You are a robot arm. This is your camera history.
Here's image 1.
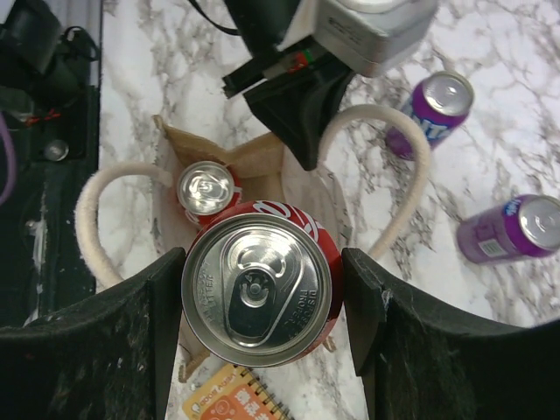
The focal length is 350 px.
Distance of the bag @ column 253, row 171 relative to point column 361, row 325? 29.6 centimeters
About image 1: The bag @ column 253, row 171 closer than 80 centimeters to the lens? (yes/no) Yes
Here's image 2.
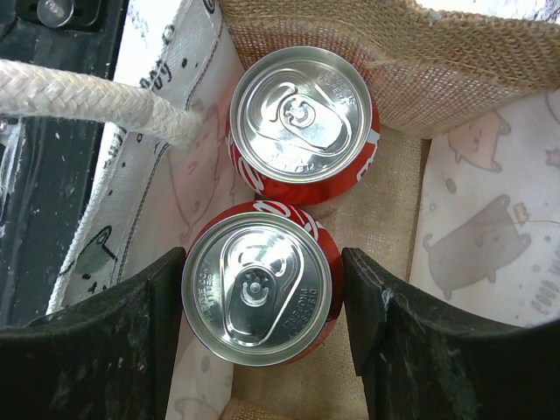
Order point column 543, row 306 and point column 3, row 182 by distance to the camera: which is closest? Point column 543, row 306
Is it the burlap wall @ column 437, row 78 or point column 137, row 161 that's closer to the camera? Point column 137, row 161
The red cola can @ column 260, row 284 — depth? 12.1 centimeters
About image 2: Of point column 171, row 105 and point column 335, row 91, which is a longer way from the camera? Point column 335, row 91
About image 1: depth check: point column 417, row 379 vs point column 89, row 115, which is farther Point column 89, row 115
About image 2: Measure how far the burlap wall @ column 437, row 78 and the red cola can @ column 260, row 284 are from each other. 9.9 centimeters
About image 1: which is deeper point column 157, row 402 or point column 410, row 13 Point column 410, row 13
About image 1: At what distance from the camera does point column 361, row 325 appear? 11.3 centimeters
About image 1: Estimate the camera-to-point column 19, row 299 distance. 40.5 centimeters
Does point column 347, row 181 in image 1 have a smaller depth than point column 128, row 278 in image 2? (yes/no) No
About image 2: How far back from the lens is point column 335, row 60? 12.6 centimeters
